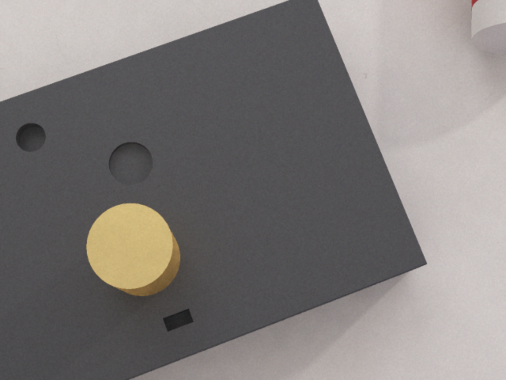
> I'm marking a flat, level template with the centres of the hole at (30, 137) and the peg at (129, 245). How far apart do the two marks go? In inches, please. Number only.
2.8
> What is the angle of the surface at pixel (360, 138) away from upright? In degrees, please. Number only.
90
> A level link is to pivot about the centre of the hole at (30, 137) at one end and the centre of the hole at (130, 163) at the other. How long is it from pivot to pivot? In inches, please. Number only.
1.7
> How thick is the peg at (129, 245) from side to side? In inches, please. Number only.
1.2
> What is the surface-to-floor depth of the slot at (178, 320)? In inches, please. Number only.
0.4
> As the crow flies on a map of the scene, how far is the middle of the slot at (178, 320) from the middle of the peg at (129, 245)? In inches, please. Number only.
1.1
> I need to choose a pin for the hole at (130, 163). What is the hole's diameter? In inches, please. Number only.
0.7
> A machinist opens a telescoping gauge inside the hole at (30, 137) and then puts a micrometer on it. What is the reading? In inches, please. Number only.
0.5
